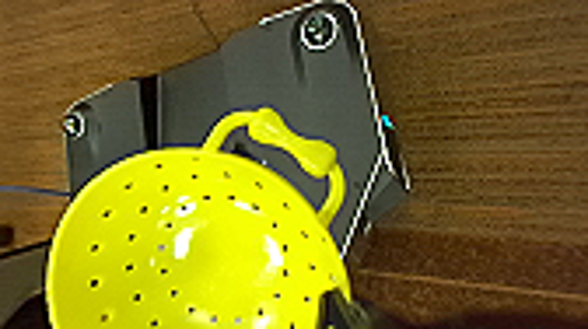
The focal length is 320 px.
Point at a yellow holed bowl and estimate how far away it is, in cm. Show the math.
Pixel: (194, 246)
Edges: (61, 229), (323, 229)
Apparent size = 323 - 61 = 262 px
True size ≈ 12.4 cm
Depth = focal length × true size / apparent size = 320 × 12.4 / 262 = 15.1 cm
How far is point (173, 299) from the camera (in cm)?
15.5
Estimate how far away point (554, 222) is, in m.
0.64
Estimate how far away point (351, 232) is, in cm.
41.8
